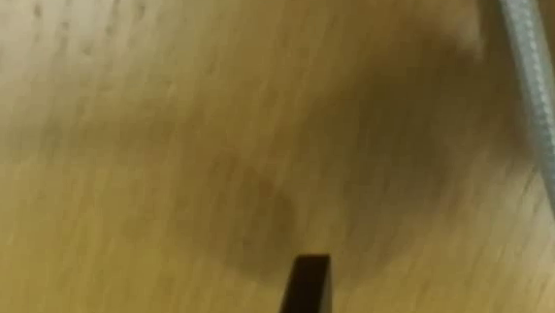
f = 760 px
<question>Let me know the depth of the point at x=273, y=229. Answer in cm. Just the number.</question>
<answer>16.9</answer>
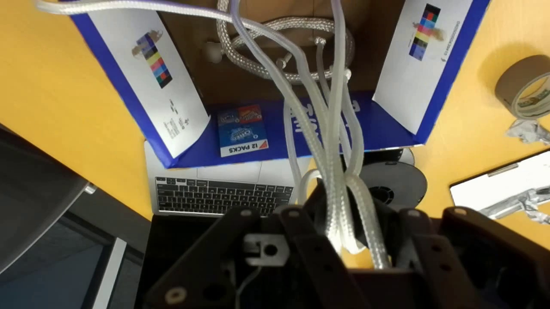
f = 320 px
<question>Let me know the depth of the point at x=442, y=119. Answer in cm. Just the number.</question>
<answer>55.9</answer>
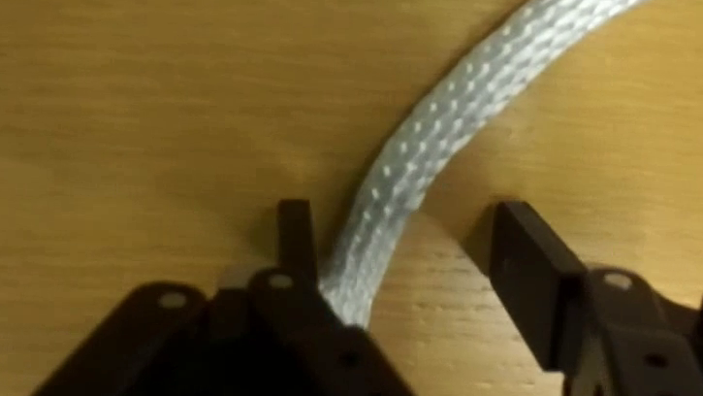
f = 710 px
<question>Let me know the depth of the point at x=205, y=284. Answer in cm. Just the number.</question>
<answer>17.7</answer>
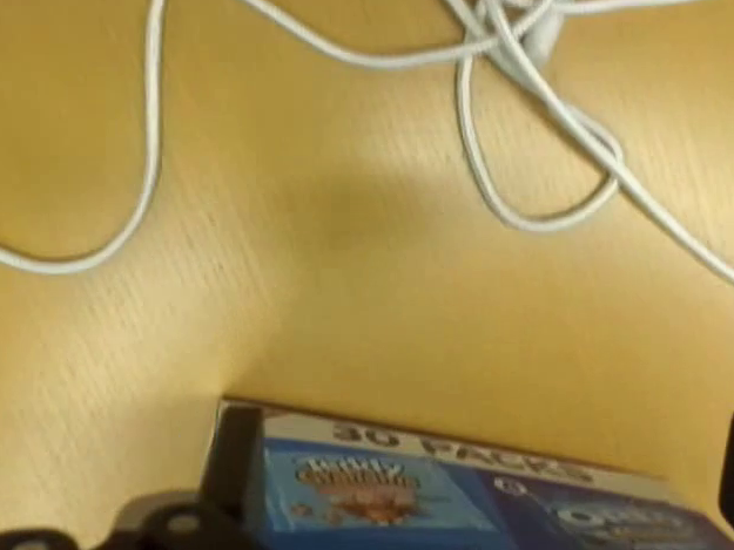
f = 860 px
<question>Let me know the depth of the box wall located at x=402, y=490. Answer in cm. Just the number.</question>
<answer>35.4</answer>
